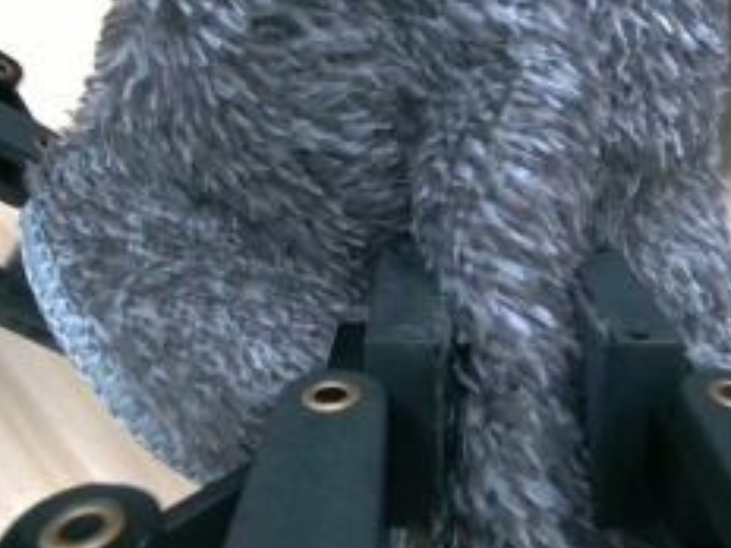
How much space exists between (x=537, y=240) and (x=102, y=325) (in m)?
0.064

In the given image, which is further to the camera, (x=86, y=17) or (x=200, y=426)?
(x=86, y=17)

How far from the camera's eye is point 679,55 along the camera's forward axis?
0.287 feet

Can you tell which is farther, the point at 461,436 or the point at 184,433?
the point at 184,433

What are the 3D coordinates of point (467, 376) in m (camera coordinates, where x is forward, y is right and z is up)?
(0.083, 0.013, -0.012)

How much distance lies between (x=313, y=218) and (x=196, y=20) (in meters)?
0.031

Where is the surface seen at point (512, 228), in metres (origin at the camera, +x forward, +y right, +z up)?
(0.083, 0.018, 0.006)

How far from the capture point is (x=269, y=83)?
9.3 centimetres

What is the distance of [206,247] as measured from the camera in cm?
10.4

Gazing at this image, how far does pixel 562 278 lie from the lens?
0.084m

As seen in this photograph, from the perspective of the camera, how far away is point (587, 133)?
0.085 meters

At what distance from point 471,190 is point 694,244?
4.0 centimetres

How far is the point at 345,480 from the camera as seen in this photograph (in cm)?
6.0

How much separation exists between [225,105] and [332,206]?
2.0 cm

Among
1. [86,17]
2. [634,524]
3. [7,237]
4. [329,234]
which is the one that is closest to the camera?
[634,524]

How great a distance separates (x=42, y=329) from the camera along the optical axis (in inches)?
5.99

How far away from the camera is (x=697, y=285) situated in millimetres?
100
